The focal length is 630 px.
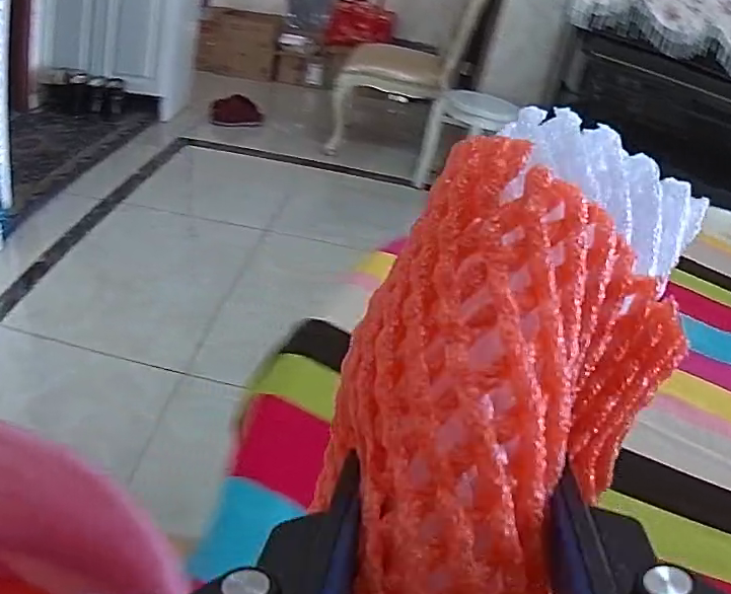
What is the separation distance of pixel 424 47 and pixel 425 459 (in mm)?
4011

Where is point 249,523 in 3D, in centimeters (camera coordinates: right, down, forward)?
(-6.3, 11.6, 30.7)

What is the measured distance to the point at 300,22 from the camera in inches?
146.81

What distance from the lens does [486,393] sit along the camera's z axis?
90 millimetres

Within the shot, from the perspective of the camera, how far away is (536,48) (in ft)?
8.159

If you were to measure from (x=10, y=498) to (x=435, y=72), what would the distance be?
280.2 cm

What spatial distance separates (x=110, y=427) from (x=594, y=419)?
1383 mm

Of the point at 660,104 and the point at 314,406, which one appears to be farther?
the point at 660,104

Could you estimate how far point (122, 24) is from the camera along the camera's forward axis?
106.10 inches

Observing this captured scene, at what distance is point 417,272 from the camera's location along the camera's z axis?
107 millimetres

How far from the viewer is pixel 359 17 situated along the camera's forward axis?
3.602 meters

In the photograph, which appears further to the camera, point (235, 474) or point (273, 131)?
point (273, 131)

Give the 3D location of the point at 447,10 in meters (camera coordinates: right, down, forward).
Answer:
(0.473, -1.821, 3.658)

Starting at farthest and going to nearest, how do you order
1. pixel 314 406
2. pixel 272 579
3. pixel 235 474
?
1. pixel 314 406
2. pixel 235 474
3. pixel 272 579

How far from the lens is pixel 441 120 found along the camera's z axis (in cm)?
251.1

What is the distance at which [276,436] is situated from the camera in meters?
0.363

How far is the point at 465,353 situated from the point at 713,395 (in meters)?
0.464

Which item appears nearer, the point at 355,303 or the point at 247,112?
the point at 355,303

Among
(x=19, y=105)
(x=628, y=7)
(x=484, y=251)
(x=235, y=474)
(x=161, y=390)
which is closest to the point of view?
(x=484, y=251)

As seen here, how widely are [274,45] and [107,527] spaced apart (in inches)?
150.68

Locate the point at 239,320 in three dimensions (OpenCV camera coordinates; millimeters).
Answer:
(-349, 64, 1709)

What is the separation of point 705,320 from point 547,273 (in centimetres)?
56.5

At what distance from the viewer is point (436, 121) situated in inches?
99.44
